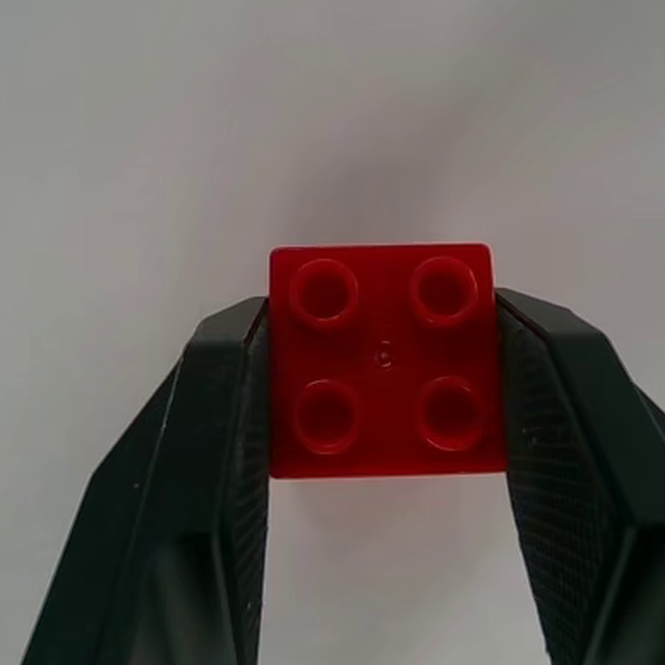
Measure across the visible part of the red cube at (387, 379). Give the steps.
Real span ≈ 3.0 cm
Endpoints: (385, 247), (389, 475)
Apparent span = √((389 - 385)² + (475 - 247)²) = 228 px
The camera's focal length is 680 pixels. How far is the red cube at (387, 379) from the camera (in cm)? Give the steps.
Distance = focal length × real span / apparent span = 680 × 3.0 / 228 = 8.9 cm
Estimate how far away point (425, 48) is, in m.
0.149
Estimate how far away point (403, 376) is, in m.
0.089
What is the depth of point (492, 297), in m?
0.091
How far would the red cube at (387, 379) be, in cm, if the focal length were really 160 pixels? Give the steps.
Distance = focal length × real span / apparent span = 160 × 3.0 / 228 = 2.1 cm
